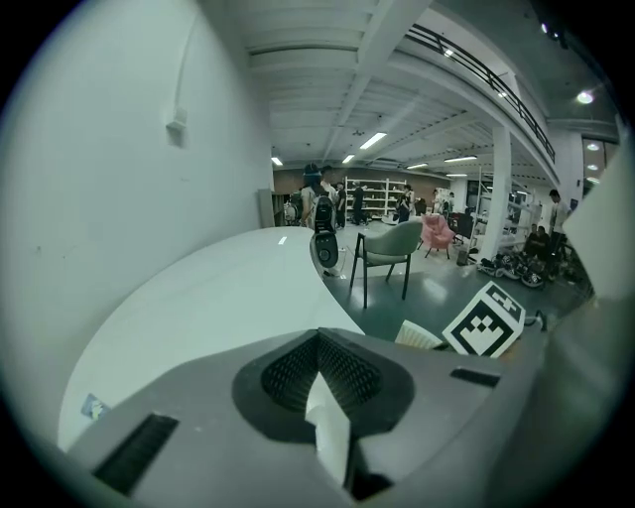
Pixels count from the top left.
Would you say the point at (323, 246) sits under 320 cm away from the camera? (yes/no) Yes.
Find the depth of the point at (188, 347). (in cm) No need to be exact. 17 cm.
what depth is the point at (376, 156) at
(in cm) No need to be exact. 426 cm.
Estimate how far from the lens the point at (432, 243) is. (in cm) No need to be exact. 282 cm.
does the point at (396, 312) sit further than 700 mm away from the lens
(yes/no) Yes.
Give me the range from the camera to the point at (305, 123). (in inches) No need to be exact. 101 in.
